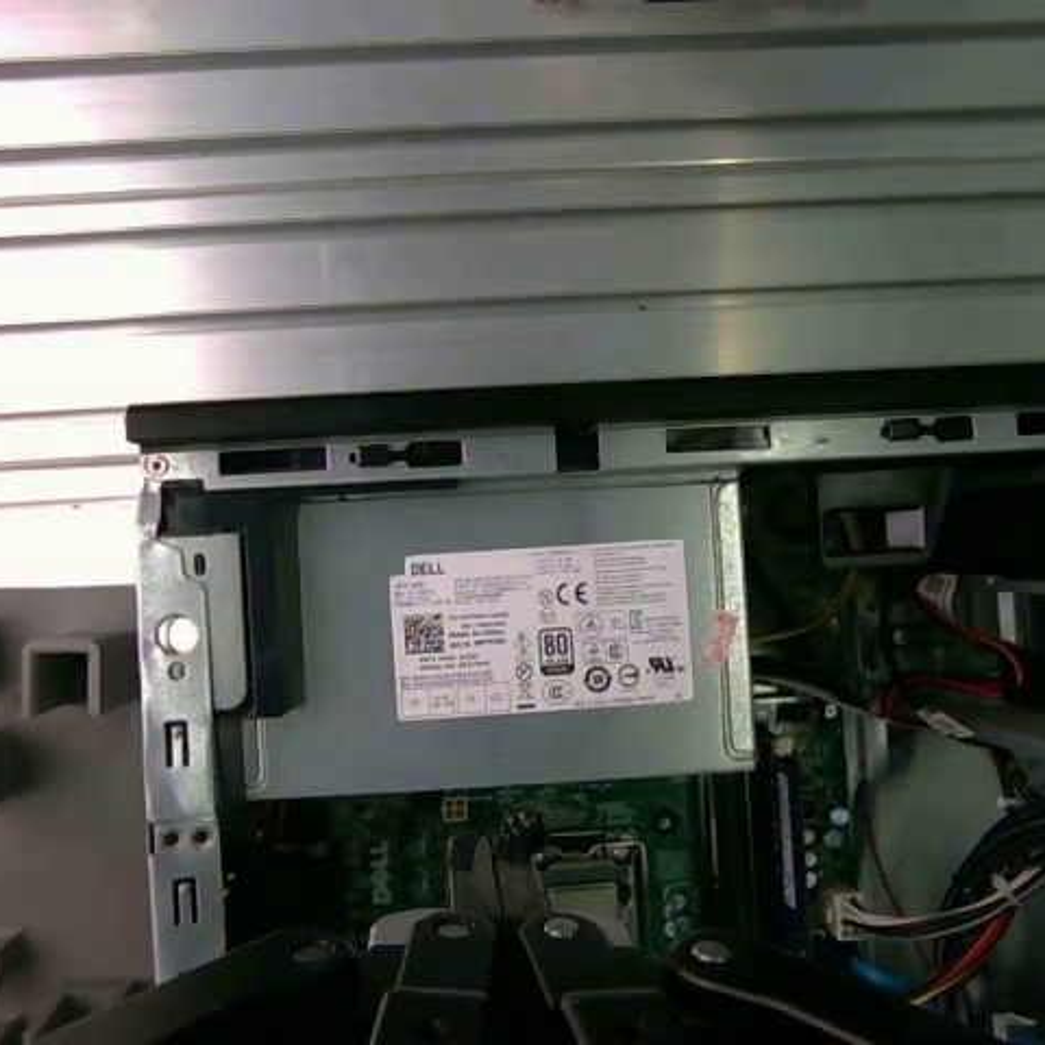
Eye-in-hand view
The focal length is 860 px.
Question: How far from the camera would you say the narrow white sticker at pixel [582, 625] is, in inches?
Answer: Roughly 8.8 in.

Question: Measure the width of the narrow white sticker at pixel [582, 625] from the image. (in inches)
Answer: Roughly 1.6 in.

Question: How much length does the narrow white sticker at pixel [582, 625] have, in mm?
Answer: Roughly 77 mm.

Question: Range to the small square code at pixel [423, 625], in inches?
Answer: Roughly 8.8 in.

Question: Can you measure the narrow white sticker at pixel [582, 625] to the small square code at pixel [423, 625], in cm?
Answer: Roughly 4.1 cm.

